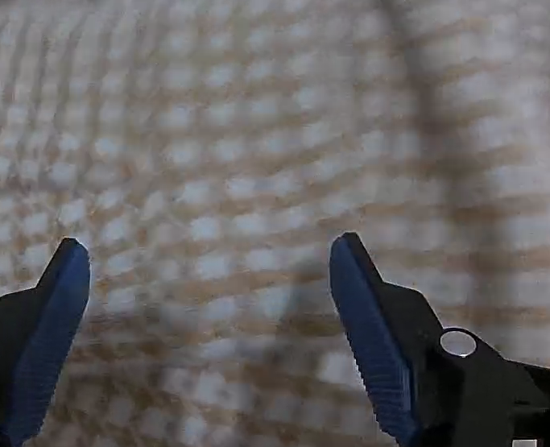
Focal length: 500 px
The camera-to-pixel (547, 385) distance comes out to 7.1 cm.
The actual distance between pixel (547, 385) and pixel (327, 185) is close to 9.9 cm.
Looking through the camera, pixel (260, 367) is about 15.7 cm away.
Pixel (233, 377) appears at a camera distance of 15.5 cm.
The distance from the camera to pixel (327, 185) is 15.6 cm.
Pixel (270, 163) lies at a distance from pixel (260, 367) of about 6.6 cm.
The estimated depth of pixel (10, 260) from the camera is 15.1 cm.
